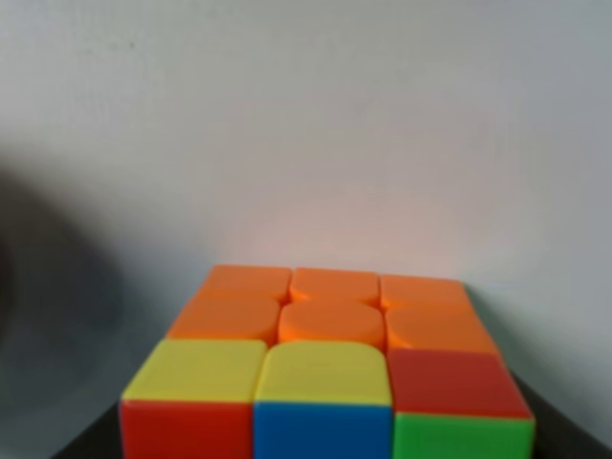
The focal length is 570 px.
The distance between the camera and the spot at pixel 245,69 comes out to 12.2 centimetres.
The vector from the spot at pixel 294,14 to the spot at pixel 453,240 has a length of 6.0 centimetres.
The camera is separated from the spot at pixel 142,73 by 12.5 centimetres.
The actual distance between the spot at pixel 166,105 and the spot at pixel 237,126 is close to 1.6 centimetres.
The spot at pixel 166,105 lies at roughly 12.6 centimetres from the camera.
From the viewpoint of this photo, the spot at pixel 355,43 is 11.9 centimetres away.
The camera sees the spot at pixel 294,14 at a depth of 11.9 centimetres.
